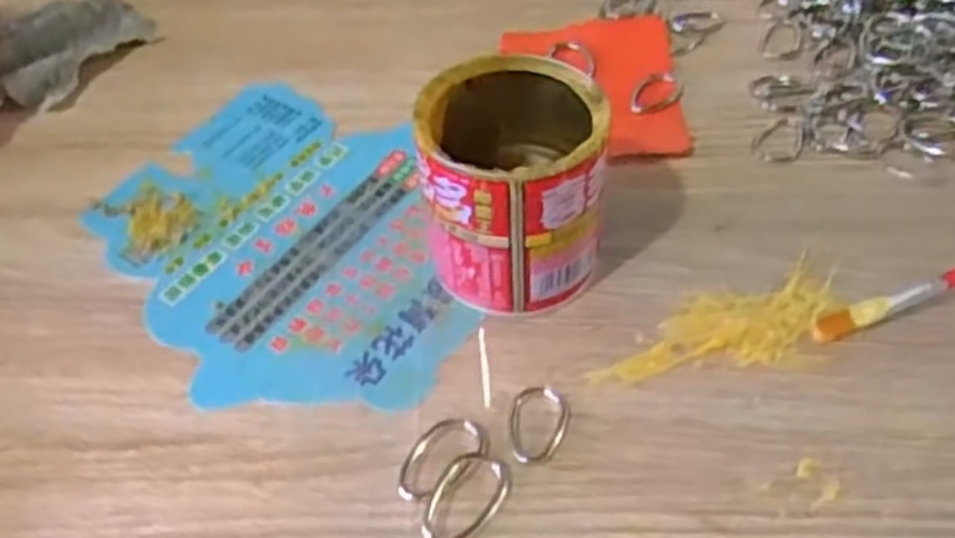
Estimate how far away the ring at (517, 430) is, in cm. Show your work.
Edge pixels: (538, 386), (538, 464)
Actual span ≈ 2.6 cm
Span in the image = 464 - 386 = 78 px
Focal length ≈ 900 px
Depth = focal length * actual span / span in the image = 900 * 2.6 / 78 = 30.0 cm
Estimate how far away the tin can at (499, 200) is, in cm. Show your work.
Edge pixels: (514, 53), (514, 315)
Actual span ≈ 9.3 cm
Span in the image = 315 - 53 = 262 px
Depth = focal length * actual span / span in the image = 900 * 9.3 / 262 = 31.9 cm
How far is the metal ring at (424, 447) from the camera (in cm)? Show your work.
Edge pixels: (397, 491), (484, 427)
Actual span ≈ 3.4 cm
Span in the image = sqrt((484 - 397)^2 + (491 - 427)^2) = 108 px
Depth = focal length * actual span / span in the image = 900 * 3.4 / 108 = 28.3 cm
